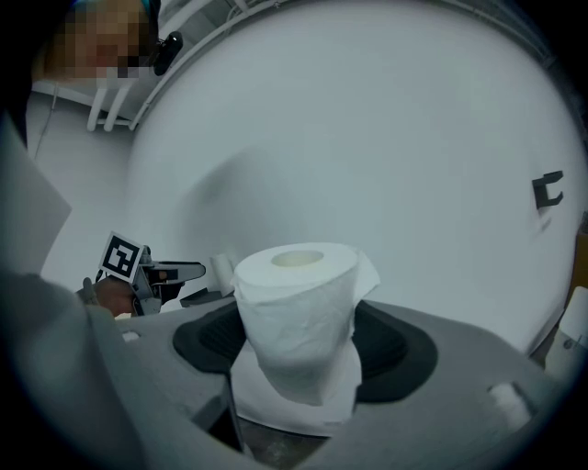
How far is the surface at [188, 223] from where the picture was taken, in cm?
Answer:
38.1 cm
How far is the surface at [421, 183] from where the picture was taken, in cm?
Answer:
20.8 cm
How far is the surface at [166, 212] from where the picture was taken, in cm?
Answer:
41.3 cm
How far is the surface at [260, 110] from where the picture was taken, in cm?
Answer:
29.2 cm
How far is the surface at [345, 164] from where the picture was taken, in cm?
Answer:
25.0 cm
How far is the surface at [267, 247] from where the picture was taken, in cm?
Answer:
30.6 cm
